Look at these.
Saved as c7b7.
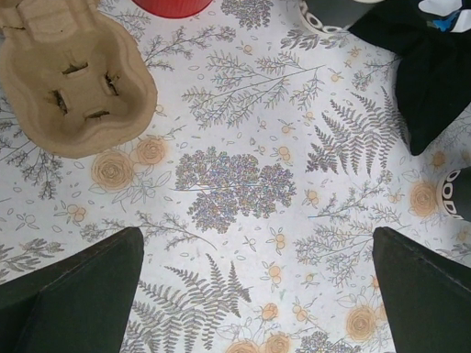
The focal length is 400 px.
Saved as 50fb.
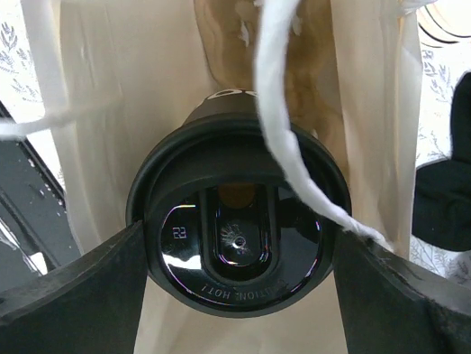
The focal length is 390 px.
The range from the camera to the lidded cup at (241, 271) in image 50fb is 14.8 centimetres.
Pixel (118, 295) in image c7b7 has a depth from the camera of 12.5 centimetres.
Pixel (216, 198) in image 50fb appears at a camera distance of 13.9 centimetres.
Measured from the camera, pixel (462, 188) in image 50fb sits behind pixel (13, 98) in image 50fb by 8.3 centimetres.
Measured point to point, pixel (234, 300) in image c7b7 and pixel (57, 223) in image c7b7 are 19.0 centimetres apart.
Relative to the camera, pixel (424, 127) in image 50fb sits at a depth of 48.8 centimetres.
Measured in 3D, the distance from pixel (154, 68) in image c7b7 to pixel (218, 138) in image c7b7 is 9.6 centimetres.
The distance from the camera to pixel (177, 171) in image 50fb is 13.5 centimetres.
